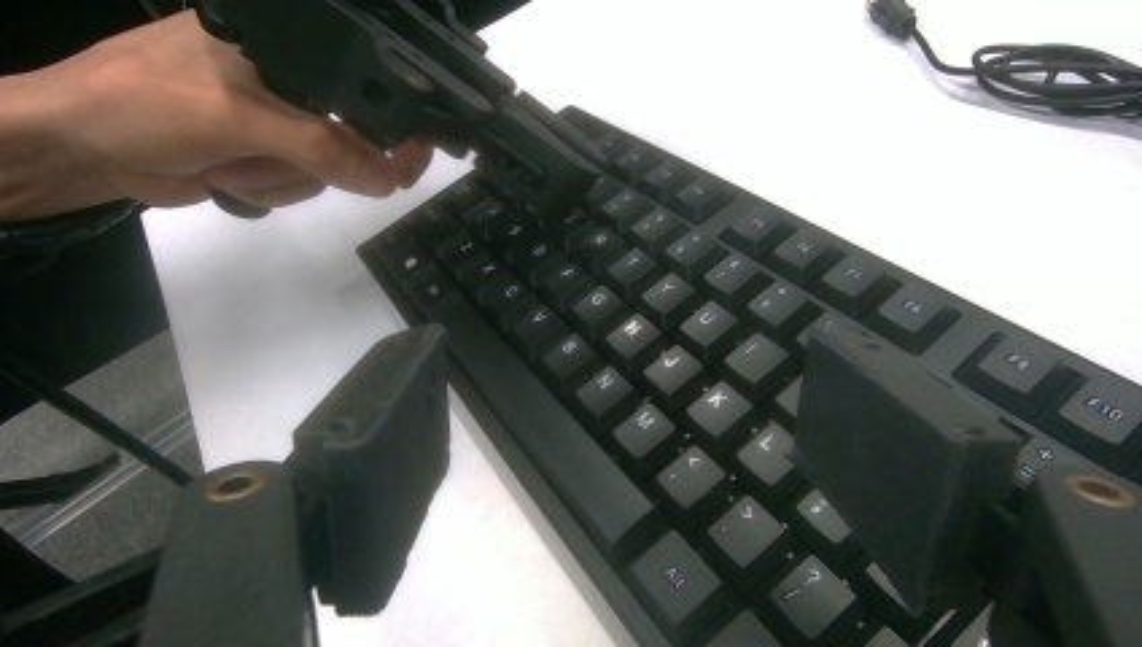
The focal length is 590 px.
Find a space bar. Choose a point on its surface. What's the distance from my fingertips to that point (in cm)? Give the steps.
Where the fingertips would meet: at (616, 357), depth ≈ 11.2 cm
Space bar: at (593, 486), depth ≈ 15.9 cm
Forward = object depth − fingertip depth = 15.9 − 11.2 = 4.7 cm
Right of the fingertips ≈ -0.2 cm
Down from the fingertips ≈ 3.8 cm
Total distance = √(forward² + right² + down²) = √(4.7² + (-0.2)² + 3.8²) = 6.0 cm
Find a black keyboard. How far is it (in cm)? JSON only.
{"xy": [628, 311], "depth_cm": 19.5}
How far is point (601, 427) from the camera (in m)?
0.17
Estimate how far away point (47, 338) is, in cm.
108.1
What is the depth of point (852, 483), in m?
0.09
